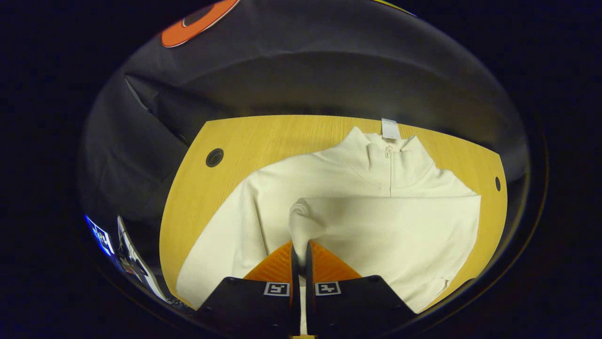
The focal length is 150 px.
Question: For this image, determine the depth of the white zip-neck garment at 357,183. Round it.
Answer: 23 centimetres

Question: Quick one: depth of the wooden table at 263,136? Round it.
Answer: 32 centimetres

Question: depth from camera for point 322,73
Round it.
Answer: 21 centimetres

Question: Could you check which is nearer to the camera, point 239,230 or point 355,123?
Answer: point 239,230

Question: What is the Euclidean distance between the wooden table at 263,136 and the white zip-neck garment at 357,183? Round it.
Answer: 22 centimetres

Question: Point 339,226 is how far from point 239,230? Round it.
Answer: 16 centimetres

